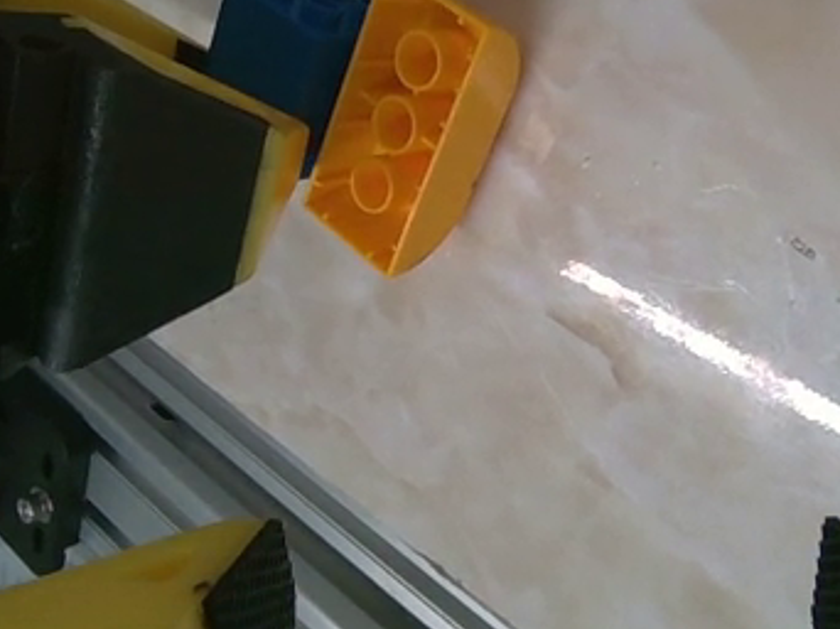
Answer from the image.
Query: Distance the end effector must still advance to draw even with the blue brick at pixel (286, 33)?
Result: 14.1 centimetres
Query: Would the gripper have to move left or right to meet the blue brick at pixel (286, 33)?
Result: left
